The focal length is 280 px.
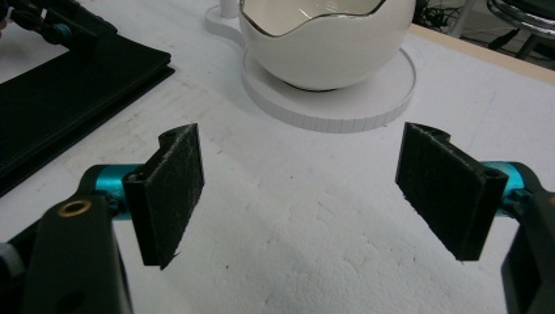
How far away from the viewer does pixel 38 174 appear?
200 mm

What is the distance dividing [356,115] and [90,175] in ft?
0.618

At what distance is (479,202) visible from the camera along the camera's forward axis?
2.78 inches

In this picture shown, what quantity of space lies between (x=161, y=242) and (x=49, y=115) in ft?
0.669

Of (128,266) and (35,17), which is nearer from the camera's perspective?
(128,266)

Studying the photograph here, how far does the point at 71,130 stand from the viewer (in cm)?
21.3

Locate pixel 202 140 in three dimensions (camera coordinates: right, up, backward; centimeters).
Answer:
(-5.8, 1.3, -22.2)

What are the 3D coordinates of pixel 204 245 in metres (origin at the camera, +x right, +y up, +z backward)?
(-0.043, -0.052, -0.169)

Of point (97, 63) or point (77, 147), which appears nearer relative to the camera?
point (77, 147)

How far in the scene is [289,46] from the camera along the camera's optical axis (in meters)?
0.187

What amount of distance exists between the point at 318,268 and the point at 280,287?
0.94 inches

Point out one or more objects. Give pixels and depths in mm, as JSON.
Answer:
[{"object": "bowl", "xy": [327, 39], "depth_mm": 178}]

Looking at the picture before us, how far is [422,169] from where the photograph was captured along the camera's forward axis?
0.095m

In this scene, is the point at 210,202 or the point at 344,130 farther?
the point at 344,130

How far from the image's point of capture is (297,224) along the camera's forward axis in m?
0.178

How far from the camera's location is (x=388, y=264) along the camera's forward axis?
16.3cm

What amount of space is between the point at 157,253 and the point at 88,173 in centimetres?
3.3

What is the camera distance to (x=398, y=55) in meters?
0.285
